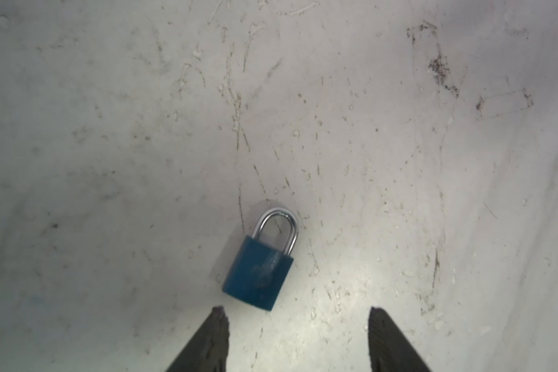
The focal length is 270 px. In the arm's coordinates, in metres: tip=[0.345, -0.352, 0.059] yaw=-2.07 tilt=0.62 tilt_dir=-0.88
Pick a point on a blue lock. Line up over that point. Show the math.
Blue lock: at (259, 267)
Where the gripper would land: (281, 296)
Error right in the picture ≈ -0.011 m
Error up in the picture ≈ 0.014 m
Picture right, in the arm's axes = (cos(yaw), sin(yaw)) = (cos(-2.07), sin(-2.07)) = (-0.479, -0.878)
Picture up, in the arm's axes = (-sin(yaw), cos(yaw)) = (0.878, -0.479)
Move = error right × picture right + error up × picture up = -0.011 × (-0.479, -0.878) + 0.014 × (0.878, -0.479) = (0.018, 0.003) m
Goal = tip + move = (0.345, -0.352) + (0.018, 0.003) = (0.363, -0.349) m
Distance to move = √(0.018² + 0.003²) = 0.018 m
Lined up to begin with (within 0.02 m)? 0.018 < 0.02, so yes
